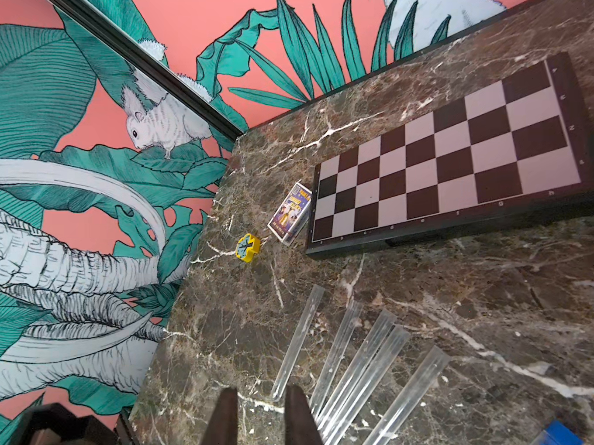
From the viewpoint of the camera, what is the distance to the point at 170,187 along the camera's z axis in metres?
0.723

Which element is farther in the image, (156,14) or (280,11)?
(156,14)

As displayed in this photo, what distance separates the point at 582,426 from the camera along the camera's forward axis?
221mm

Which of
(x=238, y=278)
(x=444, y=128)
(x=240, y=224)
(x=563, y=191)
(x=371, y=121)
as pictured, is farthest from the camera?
(x=240, y=224)

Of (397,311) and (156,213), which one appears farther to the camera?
(156,213)

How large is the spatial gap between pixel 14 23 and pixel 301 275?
2.334 ft

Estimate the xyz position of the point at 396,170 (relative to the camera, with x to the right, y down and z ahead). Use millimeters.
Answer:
(115, -57, 369)

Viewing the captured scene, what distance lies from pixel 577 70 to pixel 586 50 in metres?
0.021

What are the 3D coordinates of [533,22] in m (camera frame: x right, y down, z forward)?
(0.257, -0.206, 0.368)

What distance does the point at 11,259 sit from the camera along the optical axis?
1.628 ft

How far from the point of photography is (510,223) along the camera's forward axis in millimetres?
287

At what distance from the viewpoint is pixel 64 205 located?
0.560m

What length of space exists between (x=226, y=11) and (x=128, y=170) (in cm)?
38.5

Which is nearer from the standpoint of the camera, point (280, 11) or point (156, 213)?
point (280, 11)

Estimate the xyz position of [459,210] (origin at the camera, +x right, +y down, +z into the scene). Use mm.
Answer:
(151, -10, 303)

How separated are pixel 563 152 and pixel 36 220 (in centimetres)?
78.4

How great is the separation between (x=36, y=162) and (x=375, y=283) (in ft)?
2.178

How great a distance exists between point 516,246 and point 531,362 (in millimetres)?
90

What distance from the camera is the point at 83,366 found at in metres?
0.578

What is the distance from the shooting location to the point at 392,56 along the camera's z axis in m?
0.524

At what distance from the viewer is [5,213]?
0.491 m

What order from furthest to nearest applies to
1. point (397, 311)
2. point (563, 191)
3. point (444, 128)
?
point (444, 128)
point (397, 311)
point (563, 191)

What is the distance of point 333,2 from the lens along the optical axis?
0.469 meters
